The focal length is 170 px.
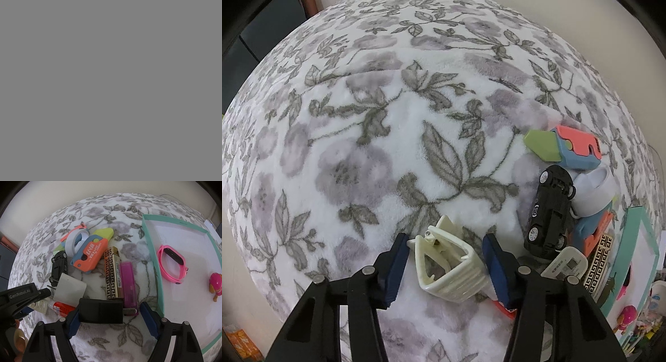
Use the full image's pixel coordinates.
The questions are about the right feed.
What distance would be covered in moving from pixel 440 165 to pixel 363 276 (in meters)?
0.096

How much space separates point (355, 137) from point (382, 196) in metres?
0.059

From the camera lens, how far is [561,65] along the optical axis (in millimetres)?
185

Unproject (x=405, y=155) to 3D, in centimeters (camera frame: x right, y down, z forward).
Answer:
(-3.1, -2.1, 13.5)

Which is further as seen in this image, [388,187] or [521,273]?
[388,187]

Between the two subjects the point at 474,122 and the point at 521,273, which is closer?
the point at 521,273

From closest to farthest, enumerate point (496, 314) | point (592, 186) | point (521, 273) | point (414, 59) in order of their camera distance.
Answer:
point (521, 273) < point (496, 314) < point (592, 186) < point (414, 59)

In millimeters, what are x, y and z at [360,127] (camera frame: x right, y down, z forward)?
(-74, -49, 137)

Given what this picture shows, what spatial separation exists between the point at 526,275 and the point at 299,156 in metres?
0.204

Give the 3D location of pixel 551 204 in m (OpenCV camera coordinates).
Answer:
(0.082, 0.016, 0.113)

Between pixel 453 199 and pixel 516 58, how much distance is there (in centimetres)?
20.6

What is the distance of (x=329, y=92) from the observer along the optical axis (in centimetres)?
14.4

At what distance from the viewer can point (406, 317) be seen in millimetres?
106

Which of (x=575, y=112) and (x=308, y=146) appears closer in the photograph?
(x=308, y=146)

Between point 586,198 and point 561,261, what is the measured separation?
5.8 centimetres

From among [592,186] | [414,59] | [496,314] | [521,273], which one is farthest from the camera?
[414,59]

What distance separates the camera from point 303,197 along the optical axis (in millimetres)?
120

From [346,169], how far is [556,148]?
0.611ft

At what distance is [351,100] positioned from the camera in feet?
0.467

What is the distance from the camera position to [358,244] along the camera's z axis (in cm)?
11.7

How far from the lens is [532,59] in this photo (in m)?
0.179

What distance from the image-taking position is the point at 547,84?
0.534ft

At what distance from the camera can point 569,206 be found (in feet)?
0.380
